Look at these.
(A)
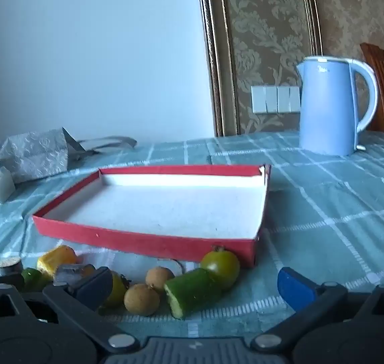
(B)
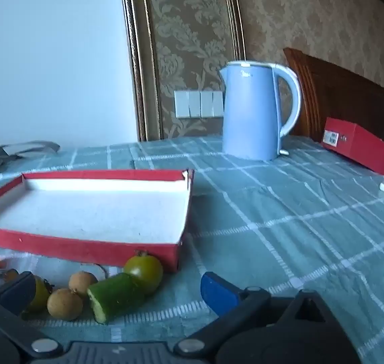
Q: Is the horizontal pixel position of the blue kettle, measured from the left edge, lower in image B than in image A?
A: yes
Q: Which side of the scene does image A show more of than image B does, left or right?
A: left
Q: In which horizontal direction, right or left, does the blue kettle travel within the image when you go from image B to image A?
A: right
